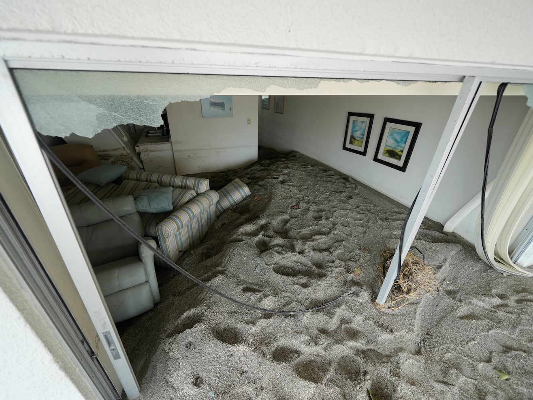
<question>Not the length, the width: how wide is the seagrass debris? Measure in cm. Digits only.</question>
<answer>28</answer>
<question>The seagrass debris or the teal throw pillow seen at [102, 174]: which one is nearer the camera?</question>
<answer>seagrass debris</answer>
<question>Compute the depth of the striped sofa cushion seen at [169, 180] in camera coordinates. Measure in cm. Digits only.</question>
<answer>200</answer>
